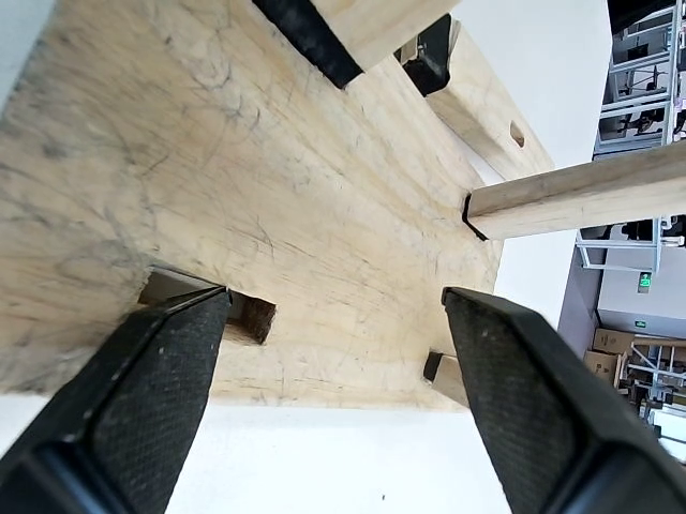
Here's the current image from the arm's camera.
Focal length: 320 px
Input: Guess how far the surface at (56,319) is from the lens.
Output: 7.4 cm
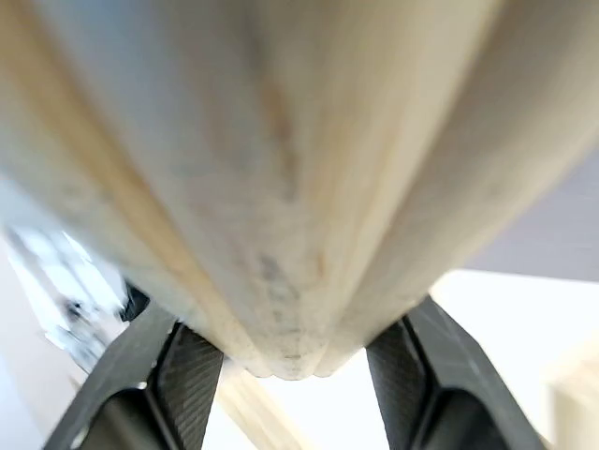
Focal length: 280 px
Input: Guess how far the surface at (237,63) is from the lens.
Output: 2.8 cm
